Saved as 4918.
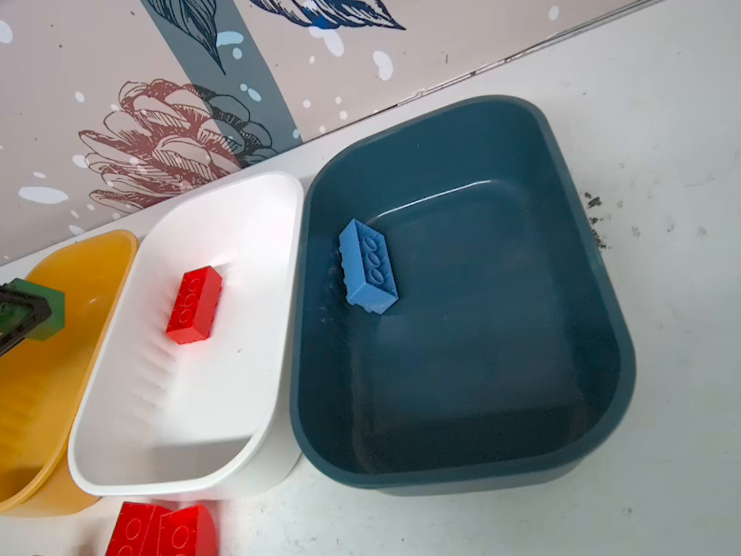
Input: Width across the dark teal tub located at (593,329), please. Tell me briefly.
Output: Close to 16.6 cm.
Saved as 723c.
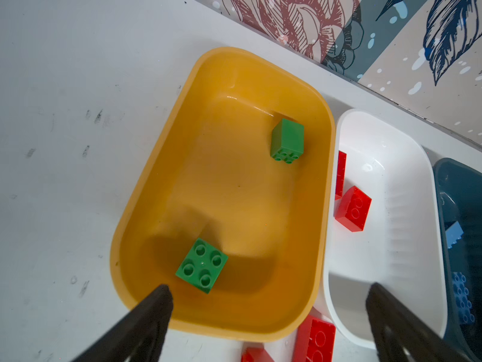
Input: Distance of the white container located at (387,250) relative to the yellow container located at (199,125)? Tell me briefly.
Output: ~30.4 cm
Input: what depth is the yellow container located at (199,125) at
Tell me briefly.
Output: Roughly 24.4 cm.
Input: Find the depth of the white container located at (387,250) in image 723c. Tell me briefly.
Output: 29.4 cm.
